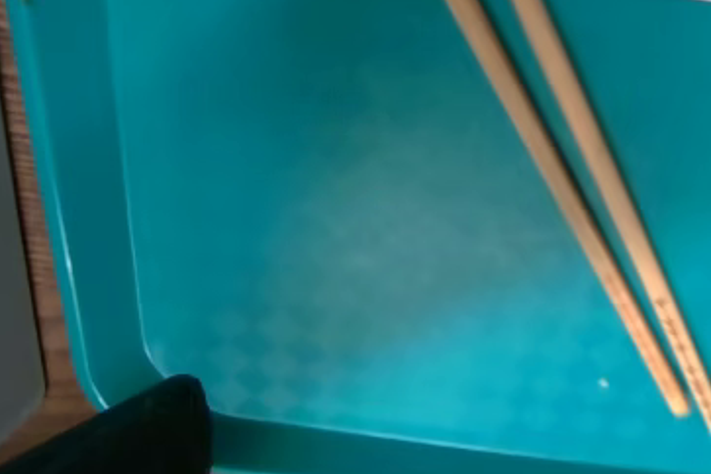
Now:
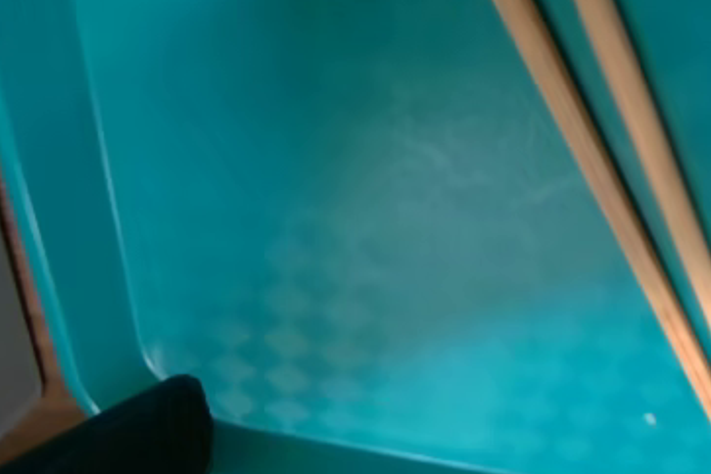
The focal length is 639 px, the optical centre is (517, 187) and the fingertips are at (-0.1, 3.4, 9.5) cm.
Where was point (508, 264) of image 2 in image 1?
[474, 247]
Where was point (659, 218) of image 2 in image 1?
[597, 194]
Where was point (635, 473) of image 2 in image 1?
[595, 438]
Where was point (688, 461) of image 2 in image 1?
[639, 422]
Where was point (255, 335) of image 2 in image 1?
[250, 326]
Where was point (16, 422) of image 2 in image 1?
[21, 423]
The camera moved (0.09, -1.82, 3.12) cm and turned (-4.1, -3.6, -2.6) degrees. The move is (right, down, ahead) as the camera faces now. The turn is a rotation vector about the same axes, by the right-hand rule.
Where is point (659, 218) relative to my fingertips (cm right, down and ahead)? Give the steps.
In image 1: (597, 194)
Lens distortion: small
Corrected for the turn = (597, 194) rotated by (4.1, 3.6, 2.6) degrees = (639, 153)
Disparity in y = 153 − 218 = -65 px
Pixels from centre = 153 − 187 = -34 px
Depth = (focal length × move down − pixels from centre × move ahead) / disparity = (639 × (-1.82) − (-34) × 3.12) / (-65) = (-1162.98 − (-106.08)) / (-65) = -1056.9 / (-65) = 16.3 cm
Right of the camera = (x − centre x) × depth / focal length = (659 − 517) × 16.3 / 639 = 3.6 cm
Down from the camera = (y − centre y) × depth / focal length = (218 − 187) × 16.3 / 639 = 0.8 cm
From the fingertips = (right, down, depth) − fingertips = (3.6, 0.8, 16.3) − (-0.1, 3.4, 9.5) = (3.7, -2.6, 6.8) cm
Between the fingers? no
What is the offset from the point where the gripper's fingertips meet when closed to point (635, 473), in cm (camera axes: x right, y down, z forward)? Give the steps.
In image 1: (595, 438)
Lens distortion: small
Corrected for the turn = (595, 438) rotated by (4.1, 3.6, 2.6) degrees = (623, 393)
Disparity in y = 393 − 473 = -80 px
Pixels from centre = 393 − 187 = 206 px
Depth = (focal length × move down − pixels from centre × move ahead) / disparity = (639 × (-1.82) − 206 × 3.12) / (-80) = (-1162.98 − 642.72) / (-80) = -1805.7 / (-80) = 22.6 cm
Right of the camera = (x − centre x) × depth / focal length = (635 − 517) × 22.6 / 639 = 4.2 cm
Down from the camera = (y − centre y) × depth / focal length = (473 − 187) × 22.6 / 639 = 10.1 cm
From the fingertips = (right, down, depth) − fingertips = (4.2, 10.1, 22.6) − (-0.1, 3.4, 9.5) = (4.3, 6.7, 13.1) cm
Between the fingers? no
